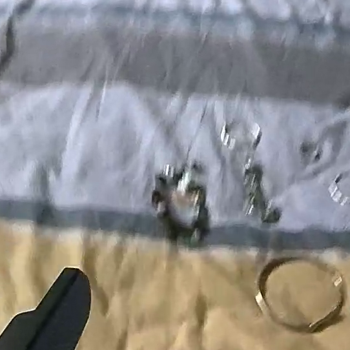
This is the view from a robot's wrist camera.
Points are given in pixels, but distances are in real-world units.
Find the distance between the spot at pixel (159, 226) and the spot at pixel (157, 256).
Answer: 1.1 inches
Which is closer to where the photo was taken from, the spot at pixel (69, 211) or the spot at pixel (230, 63)?
Answer: the spot at pixel (69, 211)
How much greater is the camera distance to the spot at pixel (106, 250) than to the spot at pixel (155, 335)?
Answer: 1.9 inches
Estimate the real-world distance between the spot at pixel (155, 335) and the spot at pixel (230, 63).
Answer: 14.6 inches
Would you say the spot at pixel (157, 256) or the spot at pixel (71, 298) is farther from the camera?
Answer: the spot at pixel (157, 256)
how about the spot at pixel (159, 226), is it farther than 26 inches from the camera
Yes or no?
Answer: no
What is the true 3D distance from the spot at pixel (69, 211) to the spot at pixel (106, 250)?
Answer: 2.1 inches
